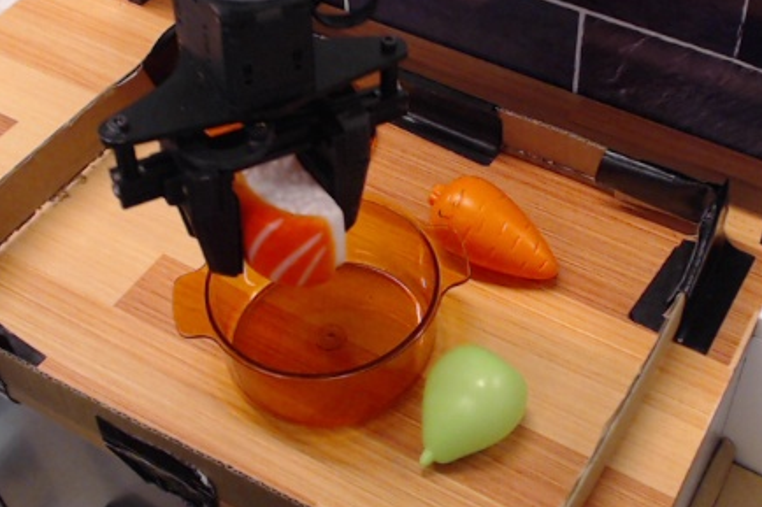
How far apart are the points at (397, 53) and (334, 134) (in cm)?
3.3
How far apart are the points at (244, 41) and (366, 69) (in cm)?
4.8
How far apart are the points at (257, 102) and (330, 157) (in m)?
0.042
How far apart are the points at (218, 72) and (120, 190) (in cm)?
4.7
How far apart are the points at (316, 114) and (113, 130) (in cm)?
6.7
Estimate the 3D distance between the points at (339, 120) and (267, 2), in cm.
6.6
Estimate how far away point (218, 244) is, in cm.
34.5
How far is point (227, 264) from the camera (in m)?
0.354
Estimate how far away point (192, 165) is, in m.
0.324
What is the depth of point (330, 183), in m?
0.364
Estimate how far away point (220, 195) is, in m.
0.331
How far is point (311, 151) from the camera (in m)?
0.371
